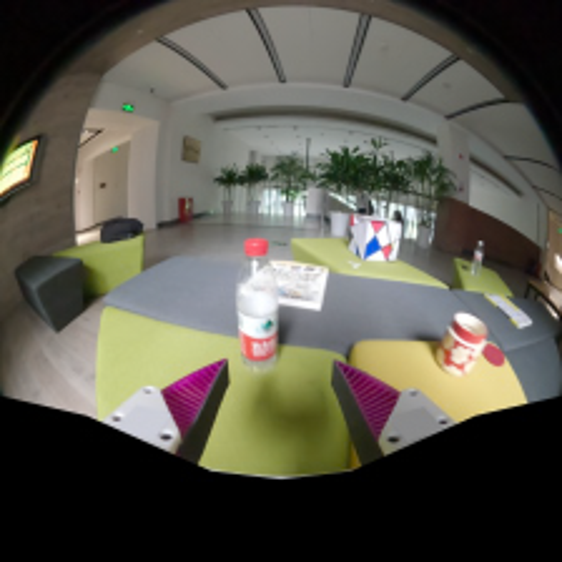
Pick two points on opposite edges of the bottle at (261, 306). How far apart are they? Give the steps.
Actual size ~ 6.0 cm
Edge pixels: (237, 306), (277, 306)
Size in pixels = 277 - 237 = 40 px
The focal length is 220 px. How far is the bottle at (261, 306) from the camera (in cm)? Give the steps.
Depth = focal length * actual size / size in pixels = 220 * 6.0 / 40 = 33.0 cm
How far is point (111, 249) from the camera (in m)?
1.196
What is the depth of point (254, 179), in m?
5.711
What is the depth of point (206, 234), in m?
3.548
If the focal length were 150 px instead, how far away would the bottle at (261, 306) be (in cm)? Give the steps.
Depth = focal length * actual size / size in pixels = 150 * 6.0 / 40 = 22.5 cm
